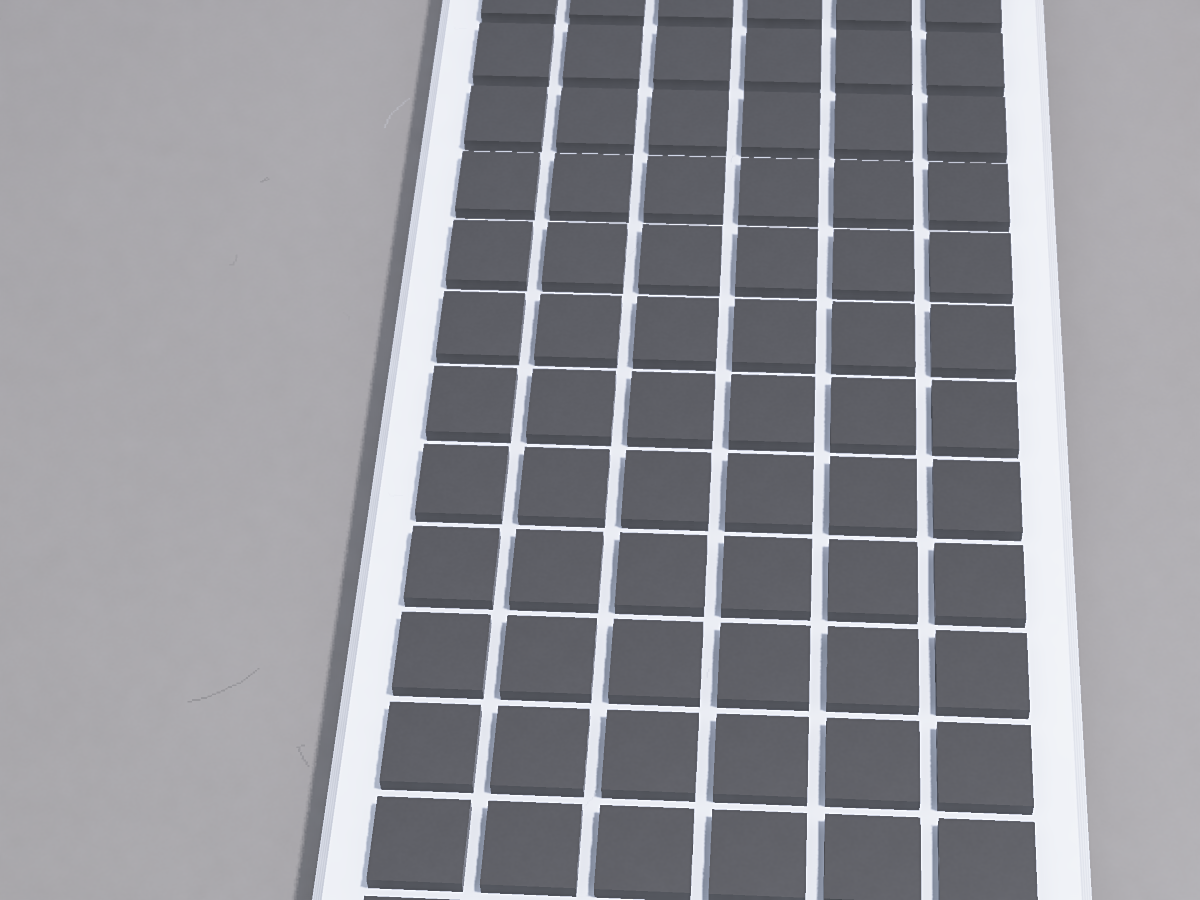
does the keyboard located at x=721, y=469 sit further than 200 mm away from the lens Yep.
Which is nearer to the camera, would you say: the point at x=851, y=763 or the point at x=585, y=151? The point at x=851, y=763 is the nearer one.
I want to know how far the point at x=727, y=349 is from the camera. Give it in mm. The depth is 515 mm.
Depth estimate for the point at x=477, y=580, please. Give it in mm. It's 480 mm away.
